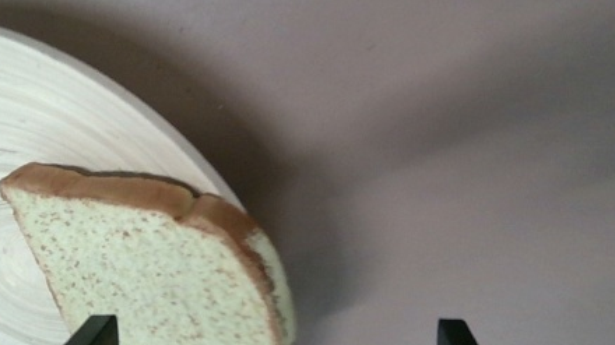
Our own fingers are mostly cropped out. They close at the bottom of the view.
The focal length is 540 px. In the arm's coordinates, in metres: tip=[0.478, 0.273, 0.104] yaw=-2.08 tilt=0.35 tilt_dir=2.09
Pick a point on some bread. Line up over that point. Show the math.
Bread: at (162, 285)
Spot straight below the gripper: (332, 172)
Error right in the image ≈ -0.072 m
Error up in the image ≈ -0.043 m
Image right, in the arm's axes = (cos(yaw), sin(yaw)) = (cos(-2.08), sin(-2.08)) = (-0.487, -0.873)
Image up, in the arm's axes = (-sin(yaw), cos(yaw)) = (0.873, -0.487)
Move = error right · image right + error up · image up = -0.072 · (-0.487, -0.873) + (-0.043) · (0.873, -0.487) = (-0.002, 0.084) m
Goal = tip + move = (0.478, 0.273) + (-0.002, 0.084) = (0.476, 0.357) m
Length of the move = √((-0.002)² + 0.084²) = 0.084 m
Already lined up (within 0.02 m)? 0.084 ≥ 0.02, so no
